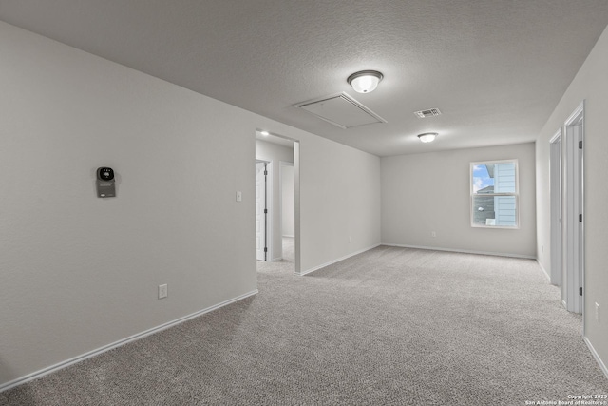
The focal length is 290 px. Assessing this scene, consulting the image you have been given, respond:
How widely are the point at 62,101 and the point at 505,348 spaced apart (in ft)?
13.3

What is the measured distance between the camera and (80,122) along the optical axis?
7.52ft

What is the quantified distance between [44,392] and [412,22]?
3456mm

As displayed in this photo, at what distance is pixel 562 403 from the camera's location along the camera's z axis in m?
1.75

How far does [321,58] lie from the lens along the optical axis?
7.95 feet

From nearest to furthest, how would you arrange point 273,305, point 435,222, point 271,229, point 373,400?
1. point 373,400
2. point 273,305
3. point 271,229
4. point 435,222

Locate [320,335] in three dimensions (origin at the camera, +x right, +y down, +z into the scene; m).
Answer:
(0.15, 1.22, 2.68)

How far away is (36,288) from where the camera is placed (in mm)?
2070

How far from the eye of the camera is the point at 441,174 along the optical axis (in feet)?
23.0

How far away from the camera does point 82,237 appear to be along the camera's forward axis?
230cm

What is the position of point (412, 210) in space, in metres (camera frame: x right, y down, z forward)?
(2.79, 0.19, 7.41)

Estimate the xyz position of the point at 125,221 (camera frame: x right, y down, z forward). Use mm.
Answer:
(-1583, 160, 2570)

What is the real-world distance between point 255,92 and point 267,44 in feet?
3.24

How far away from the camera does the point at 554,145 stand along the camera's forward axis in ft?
12.8

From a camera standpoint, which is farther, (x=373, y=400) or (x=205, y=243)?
(x=205, y=243)

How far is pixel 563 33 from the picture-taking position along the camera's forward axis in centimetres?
206

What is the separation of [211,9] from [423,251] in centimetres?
656

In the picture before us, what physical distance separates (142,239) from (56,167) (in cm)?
87

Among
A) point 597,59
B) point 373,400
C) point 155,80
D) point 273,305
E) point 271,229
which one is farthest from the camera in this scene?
point 271,229

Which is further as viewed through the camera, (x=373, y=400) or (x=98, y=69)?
(x=98, y=69)

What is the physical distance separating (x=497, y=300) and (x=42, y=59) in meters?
5.04

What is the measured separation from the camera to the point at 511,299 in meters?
3.61

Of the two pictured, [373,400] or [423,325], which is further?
[423,325]
